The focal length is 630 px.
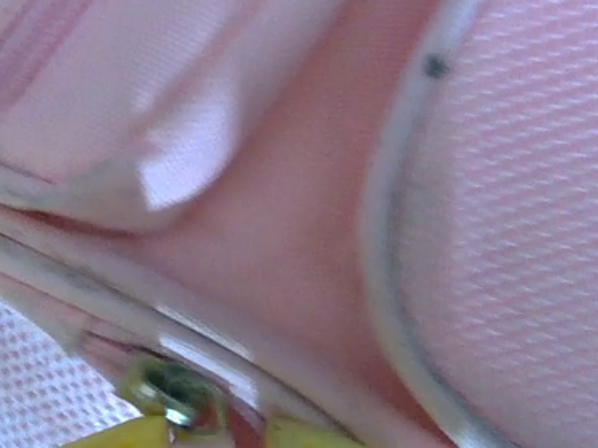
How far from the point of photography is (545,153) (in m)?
0.091

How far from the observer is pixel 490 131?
0.091 m

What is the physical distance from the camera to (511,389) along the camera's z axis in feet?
0.302

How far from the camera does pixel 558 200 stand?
0.091 m

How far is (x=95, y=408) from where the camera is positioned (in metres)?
0.095

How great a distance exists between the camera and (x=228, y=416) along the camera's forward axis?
0.090 meters

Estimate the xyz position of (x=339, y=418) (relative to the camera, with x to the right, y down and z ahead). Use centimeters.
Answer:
(0.5, 2.7, 8.9)

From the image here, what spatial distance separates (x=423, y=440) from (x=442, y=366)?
0.011m

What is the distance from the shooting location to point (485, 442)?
92 mm

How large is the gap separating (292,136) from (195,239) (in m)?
0.022

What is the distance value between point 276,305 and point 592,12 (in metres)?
0.060

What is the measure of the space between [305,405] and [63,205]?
45 millimetres

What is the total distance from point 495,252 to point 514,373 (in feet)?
0.055

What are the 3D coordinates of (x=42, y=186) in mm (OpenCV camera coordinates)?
(-38, -6, 90)

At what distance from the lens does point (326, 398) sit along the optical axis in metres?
0.089

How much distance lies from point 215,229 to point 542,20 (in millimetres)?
55

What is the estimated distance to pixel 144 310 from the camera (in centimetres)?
8.9

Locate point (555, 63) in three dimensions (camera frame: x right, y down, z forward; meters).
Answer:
(0.035, -0.022, 0.091)
